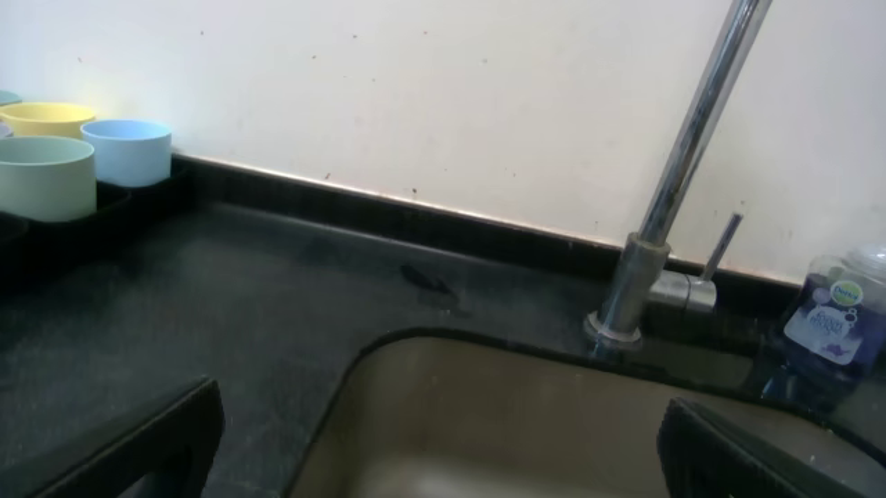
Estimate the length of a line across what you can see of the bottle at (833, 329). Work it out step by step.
Physical size ~ 12.5 cm
Opposite edges: (833, 256), (833, 393)
Apparent size = 393 - 256 = 137 px
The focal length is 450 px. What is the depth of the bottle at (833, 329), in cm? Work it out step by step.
Distance = focal length * physical size / apparent size = 450 * 12.5 / 137 = 41.1 cm
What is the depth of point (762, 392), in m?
0.385
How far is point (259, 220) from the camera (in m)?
0.507
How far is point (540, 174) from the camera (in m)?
0.475
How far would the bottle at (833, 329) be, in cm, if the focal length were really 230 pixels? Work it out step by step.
Distance = focal length * physical size / apparent size = 230 * 12.5 / 137 = 21.0 cm
